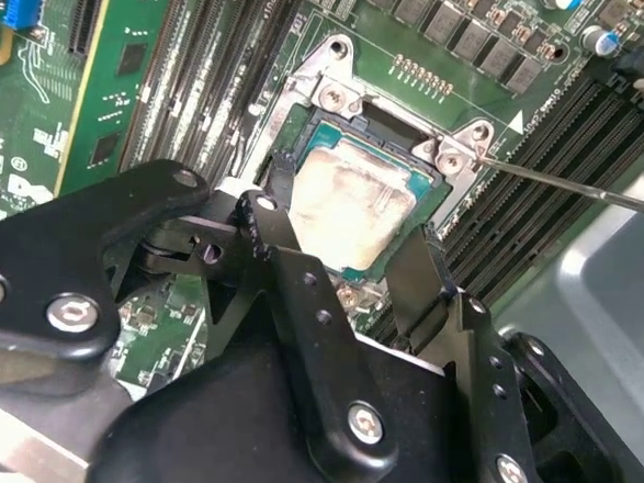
Q: distance between point 474,3 and point 70,161 in cm?
12.4 cm.
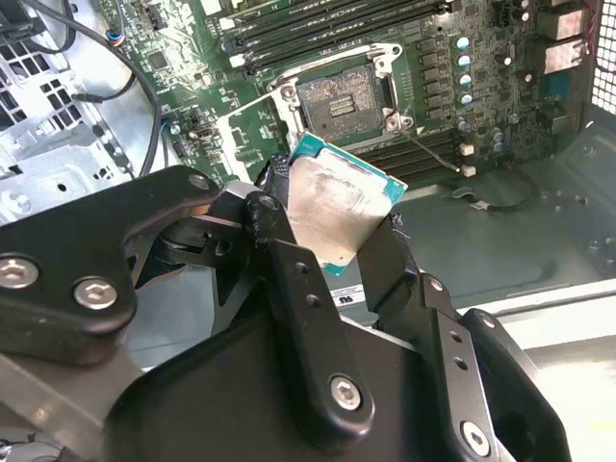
Q: distance between point 175,333 and point 307,92 in cm?
20.4 cm.
